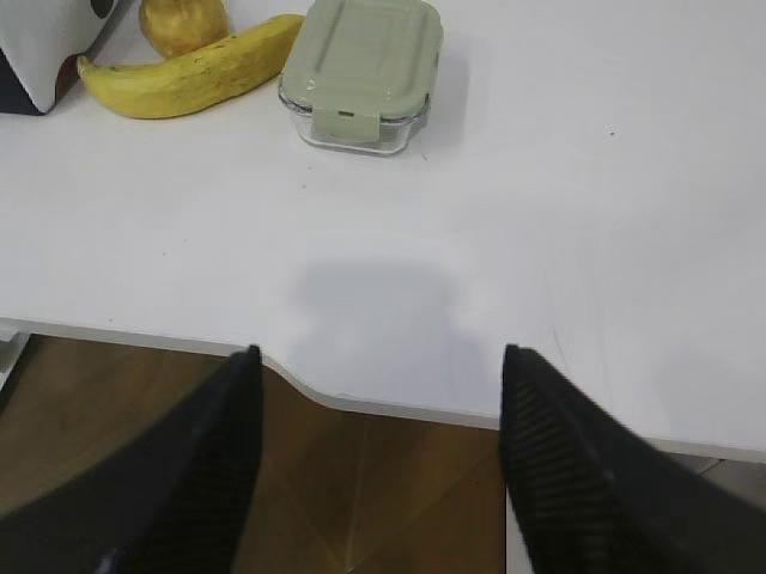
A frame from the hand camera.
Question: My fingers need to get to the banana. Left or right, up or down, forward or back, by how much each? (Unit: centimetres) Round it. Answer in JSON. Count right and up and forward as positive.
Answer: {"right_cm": -13, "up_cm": 2, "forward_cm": 36}

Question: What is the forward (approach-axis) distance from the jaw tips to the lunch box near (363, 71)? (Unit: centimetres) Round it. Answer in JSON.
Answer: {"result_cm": 32}

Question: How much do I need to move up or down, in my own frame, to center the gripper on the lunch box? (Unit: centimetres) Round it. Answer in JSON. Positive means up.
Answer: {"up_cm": 3}

